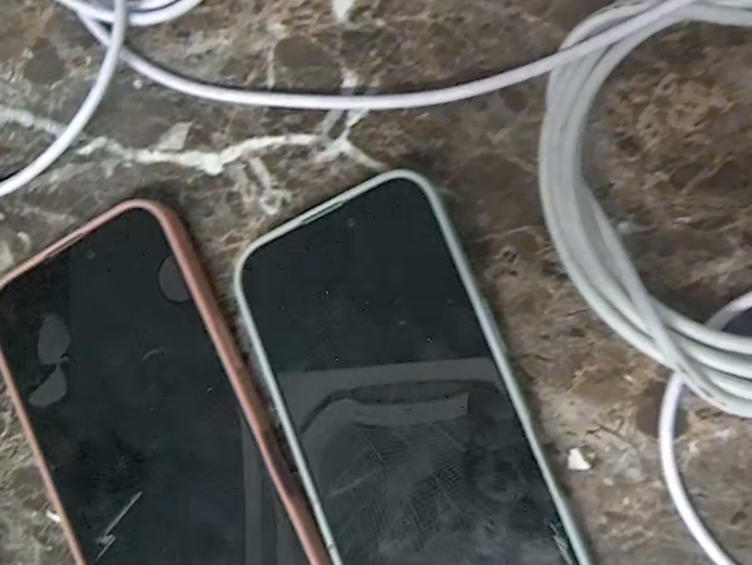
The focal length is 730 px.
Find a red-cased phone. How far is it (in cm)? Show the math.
Pixel: (159, 453)
Endpoints: (53, 503), (265, 410)
Span in the image = √((265 - 53)² + (503 - 410)²) = 232 px
Actual span ≈ 7.9 cm
Depth = focal length · actual span / span in the image = 730 · 7.9 / 232 = 24.9 cm
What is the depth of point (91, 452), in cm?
24.2
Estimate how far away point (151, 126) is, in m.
0.262
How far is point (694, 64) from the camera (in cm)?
24.1
